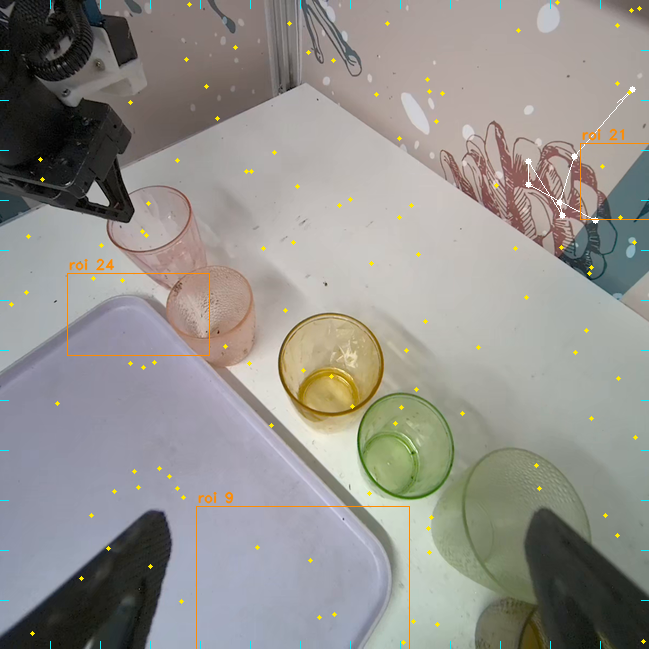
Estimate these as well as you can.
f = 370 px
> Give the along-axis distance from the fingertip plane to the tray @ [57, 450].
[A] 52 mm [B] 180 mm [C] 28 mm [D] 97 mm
B
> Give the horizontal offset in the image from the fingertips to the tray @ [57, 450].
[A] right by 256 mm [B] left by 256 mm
B
